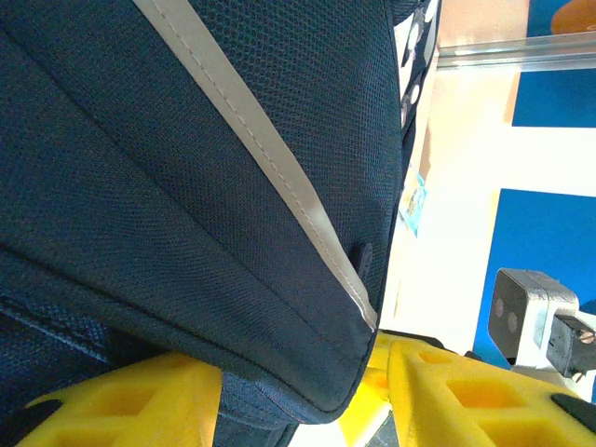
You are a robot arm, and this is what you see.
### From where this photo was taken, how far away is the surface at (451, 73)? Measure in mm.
694

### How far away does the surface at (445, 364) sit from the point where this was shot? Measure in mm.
75

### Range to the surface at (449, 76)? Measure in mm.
696

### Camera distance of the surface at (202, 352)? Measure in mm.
81

